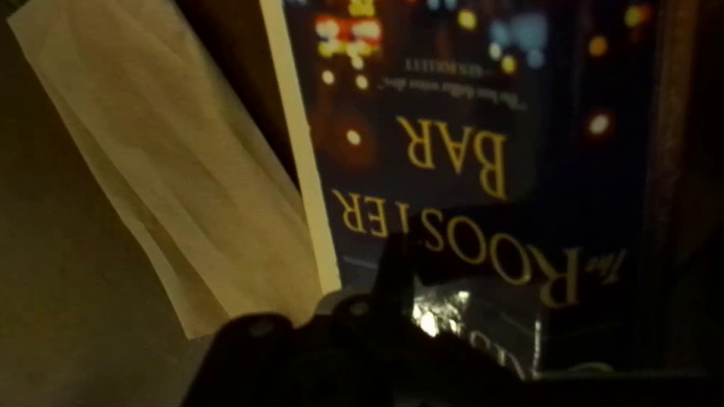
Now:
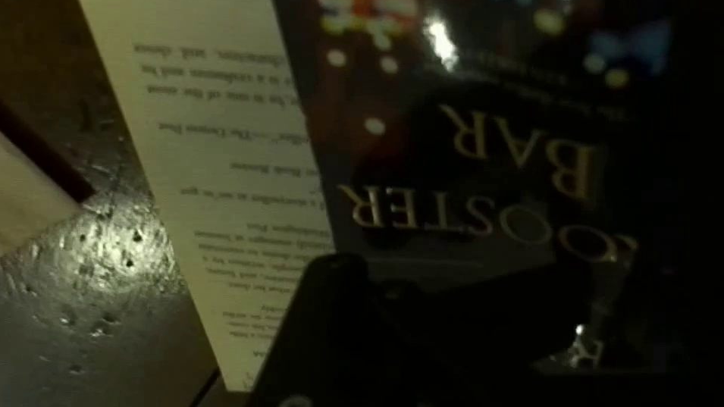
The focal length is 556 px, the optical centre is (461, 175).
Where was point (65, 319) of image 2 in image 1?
hidden
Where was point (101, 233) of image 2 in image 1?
hidden
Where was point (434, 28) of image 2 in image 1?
moved
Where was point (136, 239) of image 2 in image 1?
hidden
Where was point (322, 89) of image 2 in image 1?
moved
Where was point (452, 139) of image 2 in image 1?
moved
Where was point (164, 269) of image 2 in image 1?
hidden
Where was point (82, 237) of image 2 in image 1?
hidden
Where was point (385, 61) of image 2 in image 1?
moved
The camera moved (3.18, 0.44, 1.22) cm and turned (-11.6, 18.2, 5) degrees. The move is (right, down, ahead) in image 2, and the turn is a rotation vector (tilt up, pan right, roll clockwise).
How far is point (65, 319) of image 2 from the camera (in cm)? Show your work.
In image 1: hidden, so can't triangulate
Depth ≈ 24.1 cm
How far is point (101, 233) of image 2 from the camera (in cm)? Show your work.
In image 1: hidden, so can't triangulate
Depth ≈ 20.4 cm
